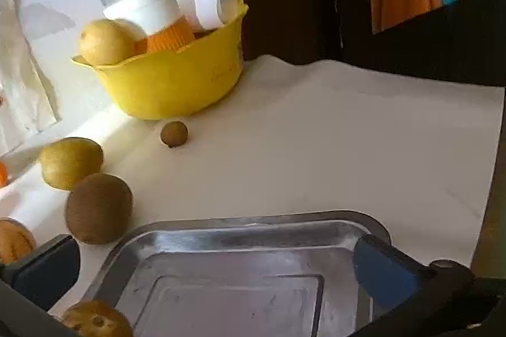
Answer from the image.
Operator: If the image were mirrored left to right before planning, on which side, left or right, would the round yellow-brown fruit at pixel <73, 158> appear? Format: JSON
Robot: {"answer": "right"}
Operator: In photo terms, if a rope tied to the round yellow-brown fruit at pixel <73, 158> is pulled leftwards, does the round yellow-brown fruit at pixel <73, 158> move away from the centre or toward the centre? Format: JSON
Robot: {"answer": "away from the centre"}
